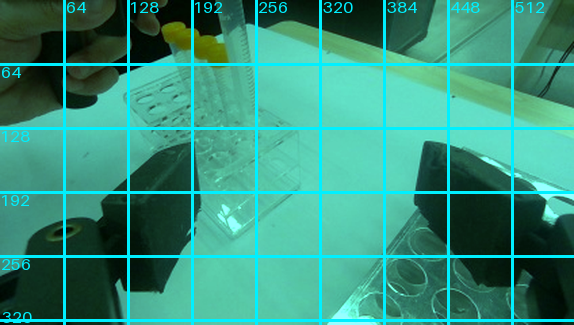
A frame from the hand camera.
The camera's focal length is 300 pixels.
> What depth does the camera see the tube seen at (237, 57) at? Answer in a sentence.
From where the picture was taken, the tube seen at (237, 57) is about 0.202 metres away.
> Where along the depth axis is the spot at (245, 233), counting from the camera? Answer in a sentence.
The depth at the spot at (245, 233) is 0.246 metres.
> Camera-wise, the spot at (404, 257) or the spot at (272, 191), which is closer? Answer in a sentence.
In the comparison between the spot at (404, 257) and the spot at (272, 191), the closer to the camera is the spot at (404, 257).
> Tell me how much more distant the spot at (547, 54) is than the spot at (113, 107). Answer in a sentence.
Behind the spot at (113, 107), at a greater camera distance, sits the spot at (547, 54), by 0.803 metres.
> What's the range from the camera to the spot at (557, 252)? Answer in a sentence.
The spot at (557, 252) appears at a camera distance of 0.060 metres.
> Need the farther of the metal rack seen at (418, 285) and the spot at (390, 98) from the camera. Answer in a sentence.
Comparing how far the metal rack seen at (418, 285) and the spot at (390, 98) are from the camera, the farther is the spot at (390, 98).
